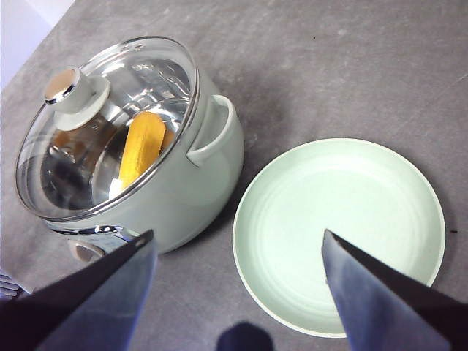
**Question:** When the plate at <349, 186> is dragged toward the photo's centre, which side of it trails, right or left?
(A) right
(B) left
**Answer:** (A) right

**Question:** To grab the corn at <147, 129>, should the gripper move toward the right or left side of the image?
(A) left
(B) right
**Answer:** (A) left

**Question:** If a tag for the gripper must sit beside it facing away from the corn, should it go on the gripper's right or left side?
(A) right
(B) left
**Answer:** (A) right

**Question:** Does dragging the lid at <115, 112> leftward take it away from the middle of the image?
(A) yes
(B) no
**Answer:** (A) yes

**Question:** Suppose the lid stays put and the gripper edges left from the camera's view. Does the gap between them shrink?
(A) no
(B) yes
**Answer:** (B) yes

